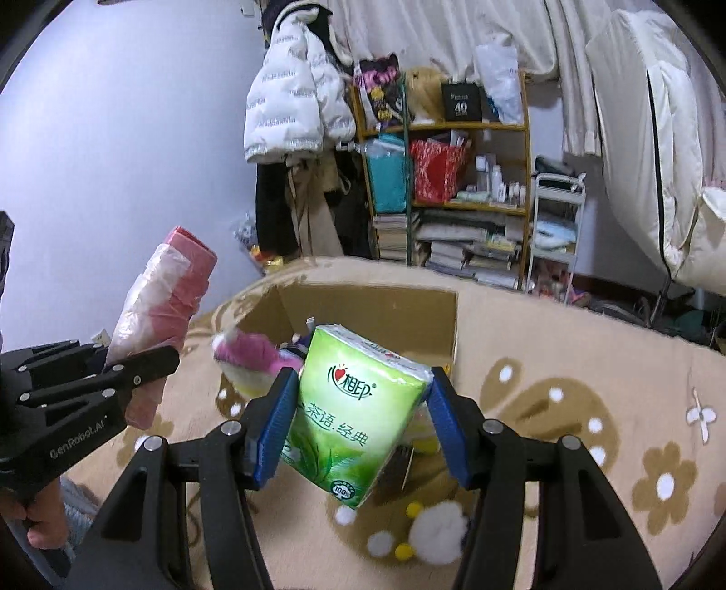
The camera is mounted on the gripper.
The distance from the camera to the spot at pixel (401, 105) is 91.4 centimetres.
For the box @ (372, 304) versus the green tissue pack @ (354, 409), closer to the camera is the green tissue pack.
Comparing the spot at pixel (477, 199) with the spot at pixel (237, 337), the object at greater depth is the spot at pixel (477, 199).
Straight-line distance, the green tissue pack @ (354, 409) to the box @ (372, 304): 24.4 centimetres.
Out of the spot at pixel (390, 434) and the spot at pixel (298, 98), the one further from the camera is the spot at pixel (298, 98).
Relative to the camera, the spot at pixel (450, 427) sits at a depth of 8.1 centimetres.
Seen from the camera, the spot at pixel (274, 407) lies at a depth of 8.6 centimetres.
